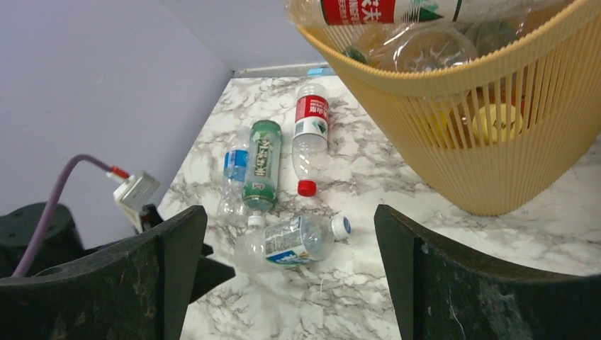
Q: OK, so which way does the white cap at (339,223) need to be slid to line up with the gripper, left or right in this view?
A: left
Q: Does pushing the gripper 10 in ahead make its fingertips overshoot the white cap at (339,223)? (Y/N)
A: Y
Q: Horizontally, is the red cap at (307,185) to the left or right of the gripper in the frame?
A: right
